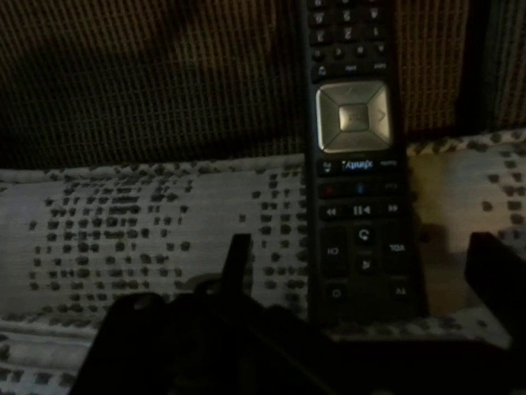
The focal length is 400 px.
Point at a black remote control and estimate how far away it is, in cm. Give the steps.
Position in the image: (365, 273)
Edges: (307, 163), (406, 157)
Apparent size = sqrt((406 - 307)**2 + (163 - 157)**2) = 99 px
Real size ~ 4.3 cm
Depth = focal length * real size / apparent size = 400 * 4.3 / 99 = 17.4 cm
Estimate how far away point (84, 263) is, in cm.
21.2
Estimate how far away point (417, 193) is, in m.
0.186
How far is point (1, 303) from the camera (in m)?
0.227
